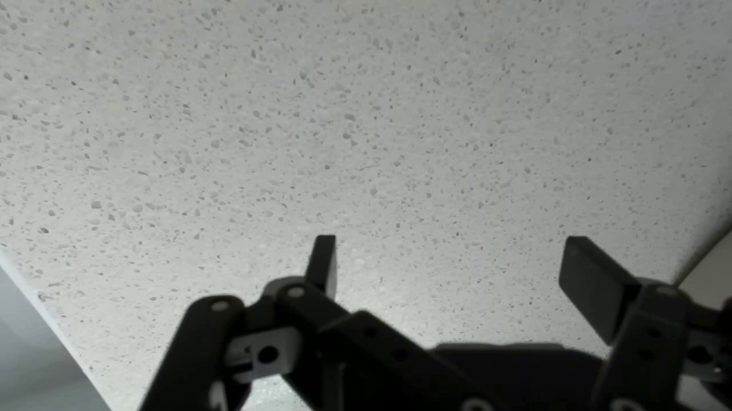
Query: need distance the spot at (413, 76) to the spot at (98, 17)
(Unit: inches) Round it. Tell me briefly.
Result: Roughly 6 inches.
Query: Looking at this photo, what's the depth of the spot at (419, 163) (inches)? Round it. Tell me briefly.
Result: Roughly 10 inches.
Query: How far is the spot at (39, 222) from where the picture was taken (inches)? Round it. Tell me briefly.
Result: I'd say 9 inches.
Query: Work out how far the spot at (39, 222) is from the spot at (339, 39). (Unit: inches) Round it. Tell me briefly.
Result: Around 7 inches.
Query: How far does the spot at (10, 40) sit from the spot at (419, 163) (inches)? Round it. Tell me briefly.
Result: The distance is about 8 inches.
Query: camera to the spot at (98, 17) distance pls
(Unit: inches) Round it. Tell me briefly.
Result: Close to 8 inches.
Query: Give the depth of the spot at (339, 39) relative to the camera. (Unit: inches) Round it. Tell me briefly.
Result: Looks like 9 inches.
Query: What depth does the camera see the spot at (413, 76) at (inches)? Round it. Tell me briefly.
Result: About 9 inches from the camera.
